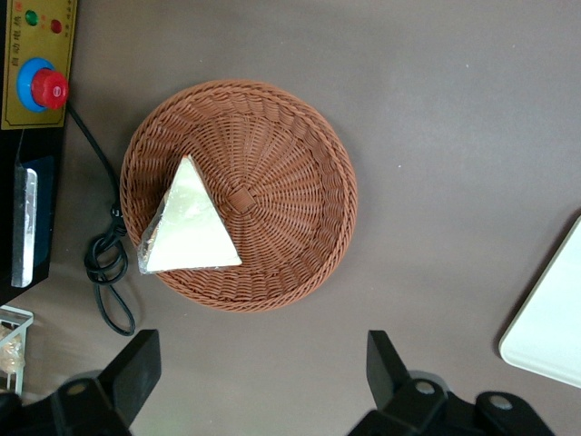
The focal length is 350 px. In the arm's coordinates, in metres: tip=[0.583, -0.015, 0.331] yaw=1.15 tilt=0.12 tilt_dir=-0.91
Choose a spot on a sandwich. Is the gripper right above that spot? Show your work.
Sandwich: at (189, 225)
Going straight down, the gripper lands at: (295, 198)
Offset right in the picture ≈ -0.124 m
Offset up in the picture ≈ -0.020 m
Picture right, in the arm's axes = (cos(yaw), sin(yaw)) = (cos(1.15), sin(1.15)) = (0.408, 0.913)
Picture up, in the arm's axes = (-sin(yaw), cos(yaw)) = (-0.913, 0.408)
Move = offset right × picture right + offset up × picture up = -0.124 × (0.408, 0.913) + (-0.020) × (-0.913, 0.408) = (-0.032, -0.121) m
Goal = tip + move = (0.583, -0.015) + (-0.032, -0.121) = (0.551, -0.136) m
Distance to move = √((-0.032)² + (-0.121)²) = 0.125 m
Lined up (within 0.02 m)? 0.125 ≥ 0.02, so no
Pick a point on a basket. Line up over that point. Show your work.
Basket: at (291, 185)
Going straight down, the gripper lands at: (295, 198)
Offset right in the picture ≈ -0.004 m
Offset up in the picture ≈ 0.017 m
Picture right, in the arm's axes = (cos(yaw), sin(yaw)) = (cos(1.15), sin(1.15)) = (0.408, 0.913)
Picture up, in the arm's axes = (-sin(yaw), cos(yaw)) = (-0.913, 0.408)
Move = offset right × picture right + offset up × picture up = -0.004 × (0.408, 0.913) + 0.017 × (-0.913, 0.408) = (-0.017, 0.003) m
Goal = tip + move = (0.583, -0.015) + (-0.017, 0.003) = (0.566, -0.012) m
Distance to move = √((-0.017)² + 0.003²) = 0.017 m
Already lined up (within 0.02 m)? 0.017 < 0.02, so yes
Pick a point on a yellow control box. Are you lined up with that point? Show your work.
Yellow control box: at (36, 59)
Going straight down, the gripper lands at: (295, 198)
Offset right in the picture ≈ -0.277 m
Offset up in the picture ≈ 0.164 m
Picture right, in the arm's axes = (cos(yaw), sin(yaw)) = (cos(1.15), sin(1.15)) = (0.408, 0.913)
Picture up, in the arm's axes = (-sin(yaw), cos(yaw)) = (-0.913, 0.408)
Move = offset right × picture right + offset up × picture up = -0.277 × (0.408, 0.913) + 0.164 × (-0.913, 0.408) = (-0.263, -0.186) m
Goal = tip + move = (0.583, -0.015) + (-0.263, -0.186) = (0.320, -0.201) m
Distance to move = √((-0.263)² + (-0.186)²) = 0.322 m
Lined up (within 0.02 m)? 0.322 ≥ 0.02, so no
